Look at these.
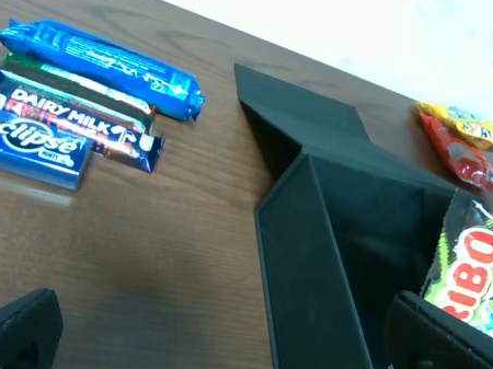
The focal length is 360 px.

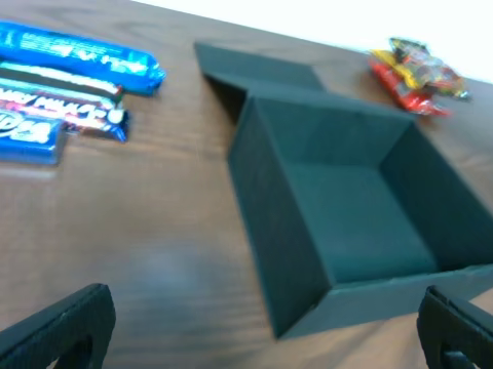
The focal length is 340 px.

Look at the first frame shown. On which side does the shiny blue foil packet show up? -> left
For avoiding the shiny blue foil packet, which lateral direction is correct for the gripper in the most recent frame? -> right
